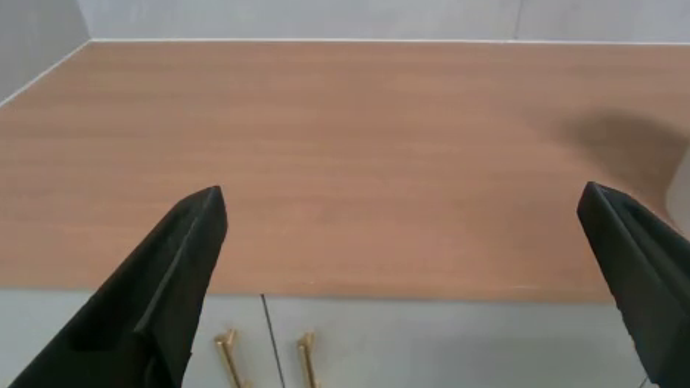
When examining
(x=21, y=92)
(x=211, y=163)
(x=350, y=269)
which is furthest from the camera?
(x=21, y=92)

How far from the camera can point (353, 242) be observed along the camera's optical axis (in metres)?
0.464

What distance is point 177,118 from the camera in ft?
2.243

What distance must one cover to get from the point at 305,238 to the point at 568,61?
0.608 meters

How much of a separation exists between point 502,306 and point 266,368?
267 millimetres

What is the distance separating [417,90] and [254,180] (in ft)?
1.022

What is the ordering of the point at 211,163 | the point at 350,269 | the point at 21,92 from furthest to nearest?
the point at 21,92 > the point at 211,163 > the point at 350,269

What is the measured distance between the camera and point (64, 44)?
0.881 metres

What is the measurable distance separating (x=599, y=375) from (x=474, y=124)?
1.126 ft

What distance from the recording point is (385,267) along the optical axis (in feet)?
1.435

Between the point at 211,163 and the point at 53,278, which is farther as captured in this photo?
the point at 211,163

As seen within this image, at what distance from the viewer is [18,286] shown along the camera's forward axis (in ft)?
1.457

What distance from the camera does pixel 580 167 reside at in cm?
55.6

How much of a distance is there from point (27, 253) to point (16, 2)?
502 millimetres

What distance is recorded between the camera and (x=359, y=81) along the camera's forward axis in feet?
2.500

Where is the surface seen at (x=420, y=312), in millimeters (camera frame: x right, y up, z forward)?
(70, -107, 428)

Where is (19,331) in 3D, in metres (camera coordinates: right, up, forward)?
(-0.334, -0.141, 0.499)

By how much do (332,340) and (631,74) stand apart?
0.657 metres

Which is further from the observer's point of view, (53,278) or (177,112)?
(177,112)

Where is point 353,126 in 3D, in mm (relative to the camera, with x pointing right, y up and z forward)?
(12, 90, 649)

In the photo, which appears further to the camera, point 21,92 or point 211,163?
point 21,92

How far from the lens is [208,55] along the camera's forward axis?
869 mm

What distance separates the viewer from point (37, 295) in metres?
0.449
